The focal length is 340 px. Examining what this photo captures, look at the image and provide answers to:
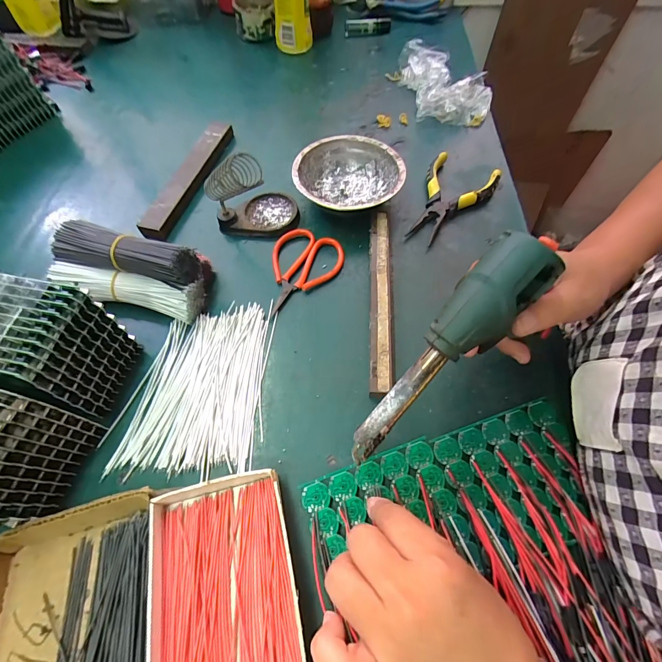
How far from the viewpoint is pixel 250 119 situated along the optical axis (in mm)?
503

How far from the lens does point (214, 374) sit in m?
0.31

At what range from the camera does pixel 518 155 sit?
0.82 metres

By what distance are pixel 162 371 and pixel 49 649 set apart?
0.651 feet

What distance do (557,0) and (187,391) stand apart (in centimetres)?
83.8

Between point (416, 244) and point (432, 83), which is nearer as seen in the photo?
point (416, 244)

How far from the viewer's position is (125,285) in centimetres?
33.6

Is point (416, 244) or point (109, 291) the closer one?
point (109, 291)

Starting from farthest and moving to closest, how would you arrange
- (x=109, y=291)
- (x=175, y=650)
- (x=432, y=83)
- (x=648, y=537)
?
(x=432, y=83), (x=109, y=291), (x=175, y=650), (x=648, y=537)

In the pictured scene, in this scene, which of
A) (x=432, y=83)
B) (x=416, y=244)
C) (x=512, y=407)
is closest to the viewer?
(x=512, y=407)

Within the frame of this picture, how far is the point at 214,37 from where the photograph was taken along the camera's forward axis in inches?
23.61

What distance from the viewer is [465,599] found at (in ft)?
0.56

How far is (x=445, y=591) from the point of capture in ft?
0.56

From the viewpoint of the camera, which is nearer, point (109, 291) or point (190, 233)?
point (109, 291)

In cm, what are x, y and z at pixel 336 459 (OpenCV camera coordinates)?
(0.4, 10.7, 28.3)

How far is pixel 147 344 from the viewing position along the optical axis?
0.34 m

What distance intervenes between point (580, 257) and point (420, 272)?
0.15 m

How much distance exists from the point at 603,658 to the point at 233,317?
0.37 m

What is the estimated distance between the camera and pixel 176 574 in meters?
0.24

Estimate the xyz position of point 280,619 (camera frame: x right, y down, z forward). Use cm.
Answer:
(-3.3, 18.7, 22.1)

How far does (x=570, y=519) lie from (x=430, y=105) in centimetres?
49.9

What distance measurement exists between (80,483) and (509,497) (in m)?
0.34

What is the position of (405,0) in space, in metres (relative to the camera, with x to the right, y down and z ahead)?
(0.119, -0.527, 0.544)
